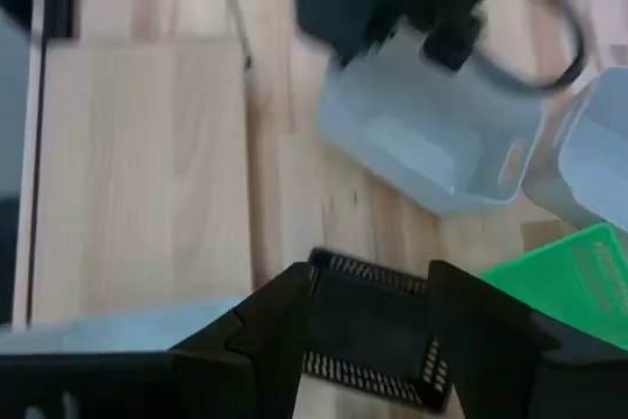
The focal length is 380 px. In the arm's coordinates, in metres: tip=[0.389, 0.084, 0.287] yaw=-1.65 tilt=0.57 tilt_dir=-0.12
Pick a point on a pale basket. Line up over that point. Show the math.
Pale basket: at (86, 332)
Spot straight below the gripper: (336, 294)
Offset right in the picture ≈ -0.230 m
Offset up in the picture ≈ -0.035 m
Picture right, in the arm's axes = (cos(yaw), sin(yaw)) = (cos(-1.65), sin(-1.65)) = (-0.079, -0.997)
Picture up, in the arm's axes = (-sin(yaw), cos(yaw)) = (0.997, -0.079)
Move = offset right * picture right + offset up * picture up = -0.230 * (-0.079, -0.997) + (-0.035) * (0.997, -0.079) = (-0.017, 0.232) m
Target = tip + move = (0.389, 0.084) + (-0.017, 0.232) = (0.372, 0.316) m
Distance to move = sqrt((-0.017)^2 + 0.232^2) = 0.233 m
Lined up before the move (within 0.02 m)? 0.233 >= 0.02, so no
